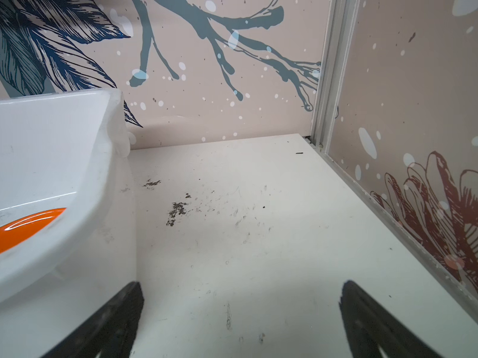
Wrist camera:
Along the approach axis only, how far from the fingertips to the orange plate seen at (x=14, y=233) (millimeters)?
117 mm
In the left-right direction, how far is the white plastic bin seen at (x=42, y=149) from the fingers (millimeters)?
Left 284 mm
Operator check: the orange plate left or right of TCP?
Left
Along the approach axis only, how far from the fingertips to the white plastic bin (millimeters)?
216 mm
